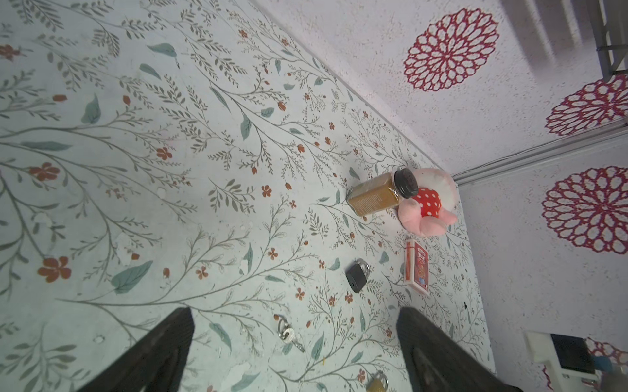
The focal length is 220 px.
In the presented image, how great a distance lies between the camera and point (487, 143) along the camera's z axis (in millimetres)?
671

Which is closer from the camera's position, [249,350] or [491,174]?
[249,350]

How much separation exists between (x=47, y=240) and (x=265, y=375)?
0.23 meters

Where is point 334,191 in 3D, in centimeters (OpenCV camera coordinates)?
(6.8, -0.4, 38.7)

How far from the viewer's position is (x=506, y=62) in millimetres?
477

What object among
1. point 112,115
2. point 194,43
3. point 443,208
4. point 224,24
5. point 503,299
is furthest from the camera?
point 503,299

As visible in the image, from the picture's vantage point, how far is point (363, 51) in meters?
0.50

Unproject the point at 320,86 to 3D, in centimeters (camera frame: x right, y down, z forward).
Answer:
(5.0, -21.0, 45.5)

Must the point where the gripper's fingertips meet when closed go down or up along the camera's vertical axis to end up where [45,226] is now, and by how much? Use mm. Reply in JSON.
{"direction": "up", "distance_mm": 26}

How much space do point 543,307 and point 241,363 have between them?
78.1 cm

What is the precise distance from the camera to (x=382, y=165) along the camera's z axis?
1.670 feet

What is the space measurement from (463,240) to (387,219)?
0.40 metres

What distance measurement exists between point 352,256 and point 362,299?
2.50 inches

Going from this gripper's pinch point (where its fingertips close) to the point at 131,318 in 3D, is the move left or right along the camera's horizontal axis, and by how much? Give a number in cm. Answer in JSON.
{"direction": "left", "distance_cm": 14.0}

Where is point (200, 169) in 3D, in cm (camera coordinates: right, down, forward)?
(-11.3, -2.8, 26.0)

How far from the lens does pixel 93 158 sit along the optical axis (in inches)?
8.05

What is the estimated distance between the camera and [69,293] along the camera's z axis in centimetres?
17.2

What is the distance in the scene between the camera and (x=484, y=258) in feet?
2.27

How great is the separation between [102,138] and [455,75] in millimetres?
677

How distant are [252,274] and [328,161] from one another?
23.1 cm

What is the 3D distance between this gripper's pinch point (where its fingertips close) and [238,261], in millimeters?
176

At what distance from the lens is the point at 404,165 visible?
579mm

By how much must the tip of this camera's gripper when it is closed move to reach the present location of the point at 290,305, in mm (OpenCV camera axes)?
(-5, 81, 183)

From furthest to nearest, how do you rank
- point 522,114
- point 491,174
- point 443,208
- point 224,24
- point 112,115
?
point 491,174, point 522,114, point 443,208, point 224,24, point 112,115

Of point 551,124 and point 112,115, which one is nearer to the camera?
point 112,115

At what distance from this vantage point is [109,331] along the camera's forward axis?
0.587ft

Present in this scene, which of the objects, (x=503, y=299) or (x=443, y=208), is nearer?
(x=443, y=208)
